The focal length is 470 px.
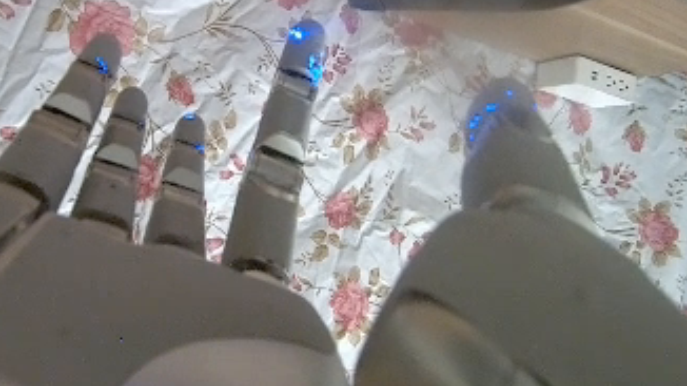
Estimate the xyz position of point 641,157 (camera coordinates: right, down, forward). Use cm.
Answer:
(47.8, -6.4, 92.5)

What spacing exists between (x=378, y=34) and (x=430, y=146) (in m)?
0.17

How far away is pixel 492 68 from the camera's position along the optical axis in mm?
798

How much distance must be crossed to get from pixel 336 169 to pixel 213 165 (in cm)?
17.0

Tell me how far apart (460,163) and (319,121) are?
0.22 metres

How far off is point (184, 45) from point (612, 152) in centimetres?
73.5

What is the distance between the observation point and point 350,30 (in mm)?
682

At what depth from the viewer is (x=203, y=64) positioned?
0.58 metres

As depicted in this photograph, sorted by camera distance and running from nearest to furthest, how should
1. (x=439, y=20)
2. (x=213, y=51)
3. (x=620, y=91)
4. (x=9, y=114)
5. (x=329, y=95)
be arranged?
1. (x=9, y=114)
2. (x=213, y=51)
3. (x=329, y=95)
4. (x=439, y=20)
5. (x=620, y=91)

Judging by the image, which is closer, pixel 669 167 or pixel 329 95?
pixel 329 95

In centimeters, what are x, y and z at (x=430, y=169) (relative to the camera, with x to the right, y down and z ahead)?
(11.5, -3.4, 71.6)

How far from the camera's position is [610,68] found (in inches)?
33.37

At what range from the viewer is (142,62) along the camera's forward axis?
54.9 centimetres

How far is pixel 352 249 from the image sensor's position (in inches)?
26.22

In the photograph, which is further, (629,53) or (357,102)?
(629,53)

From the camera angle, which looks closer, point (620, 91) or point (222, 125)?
point (222, 125)

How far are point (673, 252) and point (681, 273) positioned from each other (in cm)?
3.6

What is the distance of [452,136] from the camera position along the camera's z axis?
2.415 ft

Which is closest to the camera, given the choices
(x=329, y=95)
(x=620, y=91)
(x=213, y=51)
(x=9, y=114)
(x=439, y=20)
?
(x=9, y=114)

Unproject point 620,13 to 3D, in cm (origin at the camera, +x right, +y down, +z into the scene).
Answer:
(34.0, -21.5, 67.9)

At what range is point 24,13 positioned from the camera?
47.4 centimetres

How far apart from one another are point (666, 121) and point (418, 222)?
495 millimetres

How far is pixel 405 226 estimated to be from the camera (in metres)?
0.69
